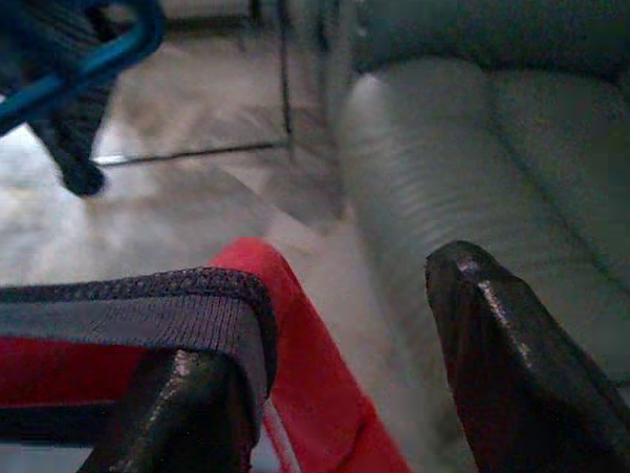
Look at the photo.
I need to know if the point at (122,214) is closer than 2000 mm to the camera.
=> yes
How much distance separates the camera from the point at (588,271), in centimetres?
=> 43.6 cm, roughly.
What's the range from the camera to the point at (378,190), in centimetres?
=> Around 57.2 cm.
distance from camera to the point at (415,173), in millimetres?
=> The camera is 535 mm from the point at (415,173).
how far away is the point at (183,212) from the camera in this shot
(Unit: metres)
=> Looks like 0.959 m.
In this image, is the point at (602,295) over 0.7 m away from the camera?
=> no
